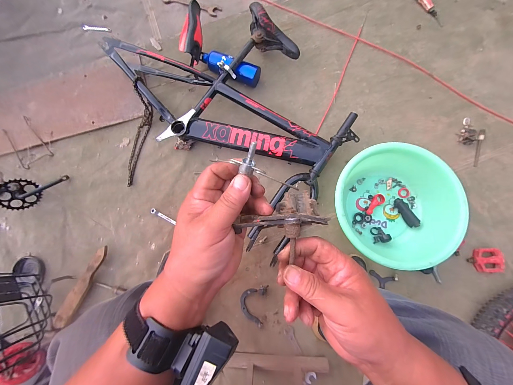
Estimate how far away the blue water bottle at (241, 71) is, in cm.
77.8
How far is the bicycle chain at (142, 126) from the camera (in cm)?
74.2
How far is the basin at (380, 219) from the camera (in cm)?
66.4
